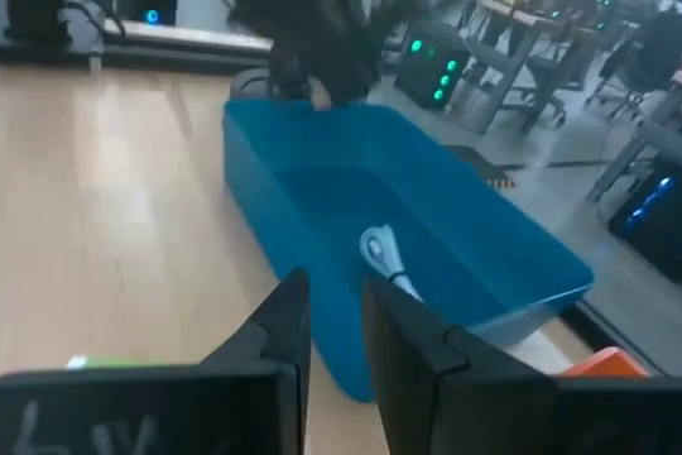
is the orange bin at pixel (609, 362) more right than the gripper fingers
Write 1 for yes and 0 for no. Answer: 1
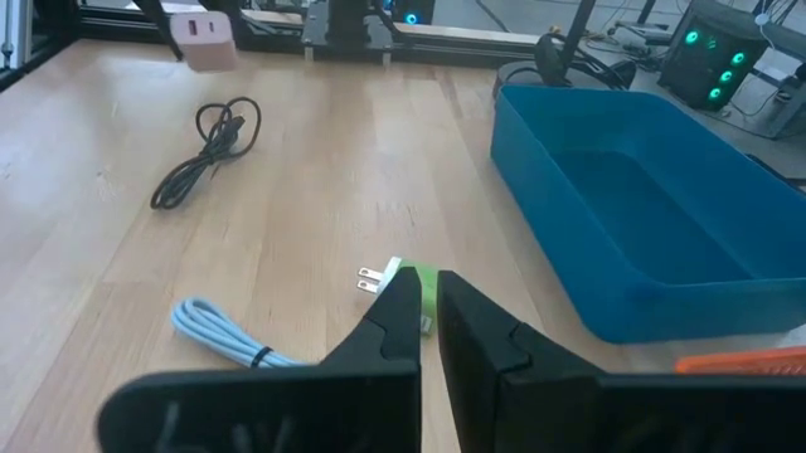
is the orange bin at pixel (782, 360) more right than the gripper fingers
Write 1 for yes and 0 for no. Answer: 1
